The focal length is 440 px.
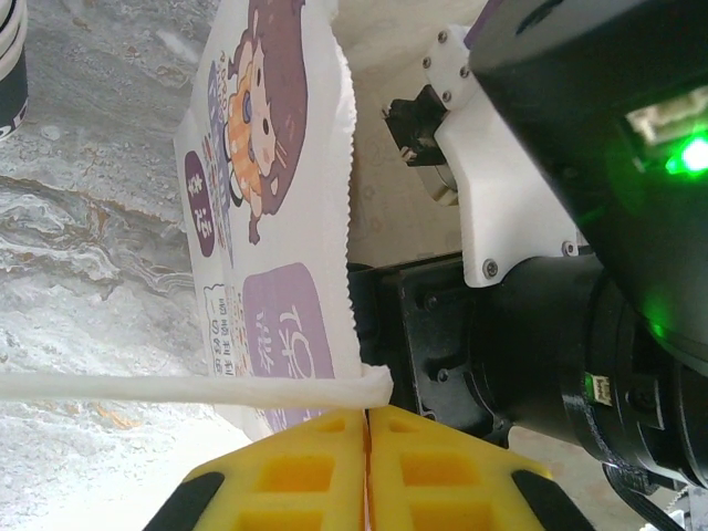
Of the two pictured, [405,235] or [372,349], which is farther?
[405,235]

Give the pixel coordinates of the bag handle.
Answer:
[167, 388]

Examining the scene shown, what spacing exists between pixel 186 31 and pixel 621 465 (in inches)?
15.20

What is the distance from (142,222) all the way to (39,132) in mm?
84

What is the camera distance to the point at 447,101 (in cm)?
14.0

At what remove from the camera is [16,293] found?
26.9 centimetres

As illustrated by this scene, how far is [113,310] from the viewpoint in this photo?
0.968ft

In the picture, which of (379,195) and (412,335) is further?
(379,195)

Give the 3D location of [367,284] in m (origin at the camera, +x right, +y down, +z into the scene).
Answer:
(0.003, 0.006, 0.139)

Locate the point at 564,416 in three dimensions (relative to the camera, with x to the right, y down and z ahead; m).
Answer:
(0.055, 0.040, 0.114)

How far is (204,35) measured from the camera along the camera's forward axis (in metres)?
0.345

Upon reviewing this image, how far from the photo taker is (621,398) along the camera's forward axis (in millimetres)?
100

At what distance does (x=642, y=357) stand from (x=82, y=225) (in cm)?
32.1

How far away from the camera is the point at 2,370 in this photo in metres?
0.262

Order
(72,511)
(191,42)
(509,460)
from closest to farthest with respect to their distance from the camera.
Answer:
(509,460) < (72,511) < (191,42)

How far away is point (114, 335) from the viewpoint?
294mm

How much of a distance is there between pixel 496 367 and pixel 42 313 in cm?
28.3

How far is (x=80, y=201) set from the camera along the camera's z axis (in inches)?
11.46
